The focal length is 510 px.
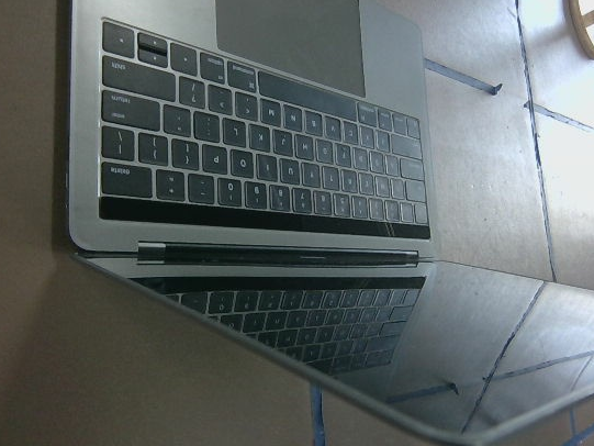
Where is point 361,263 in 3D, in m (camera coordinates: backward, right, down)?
(-0.370, 0.047, 0.029)

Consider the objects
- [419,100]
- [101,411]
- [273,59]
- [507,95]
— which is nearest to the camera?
[101,411]

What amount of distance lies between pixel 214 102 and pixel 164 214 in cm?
7.8

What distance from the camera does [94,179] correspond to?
0.254 m

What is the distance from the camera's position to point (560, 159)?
26.55 inches

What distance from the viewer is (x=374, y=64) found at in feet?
1.378

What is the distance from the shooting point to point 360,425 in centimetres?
36.0

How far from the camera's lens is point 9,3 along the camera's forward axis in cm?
24.7

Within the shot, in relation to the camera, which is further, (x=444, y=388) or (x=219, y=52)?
(x=219, y=52)

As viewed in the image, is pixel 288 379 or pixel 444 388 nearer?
pixel 444 388

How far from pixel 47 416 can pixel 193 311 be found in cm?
12.4

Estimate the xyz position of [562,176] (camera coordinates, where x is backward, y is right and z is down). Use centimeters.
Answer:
(-67.2, 35.3, -6.2)

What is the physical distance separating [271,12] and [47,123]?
174 millimetres

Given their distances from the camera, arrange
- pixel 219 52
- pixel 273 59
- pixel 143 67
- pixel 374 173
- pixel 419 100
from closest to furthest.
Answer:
1. pixel 143 67
2. pixel 219 52
3. pixel 273 59
4. pixel 374 173
5. pixel 419 100

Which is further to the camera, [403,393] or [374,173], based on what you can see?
[374,173]

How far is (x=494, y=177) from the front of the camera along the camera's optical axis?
54.4 cm

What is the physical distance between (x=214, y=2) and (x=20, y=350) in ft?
0.740

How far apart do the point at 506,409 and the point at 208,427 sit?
21.3 cm

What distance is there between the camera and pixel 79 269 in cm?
25.1

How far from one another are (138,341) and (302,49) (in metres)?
0.226

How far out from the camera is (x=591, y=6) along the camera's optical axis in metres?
0.829

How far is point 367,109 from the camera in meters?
0.402

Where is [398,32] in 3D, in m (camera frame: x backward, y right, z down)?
(-0.450, 0.089, -0.169)
